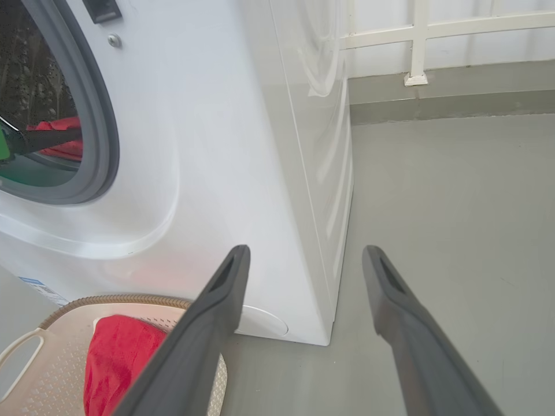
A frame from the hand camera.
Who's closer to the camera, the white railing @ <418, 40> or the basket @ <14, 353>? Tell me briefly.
The basket is nearer.

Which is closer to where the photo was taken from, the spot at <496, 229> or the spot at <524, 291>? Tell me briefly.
The spot at <524, 291>, I think.

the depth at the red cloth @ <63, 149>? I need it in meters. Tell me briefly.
The red cloth @ <63, 149> sits about 0.372 m away.

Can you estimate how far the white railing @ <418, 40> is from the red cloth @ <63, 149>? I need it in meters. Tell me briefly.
Estimated: 0.866 m.

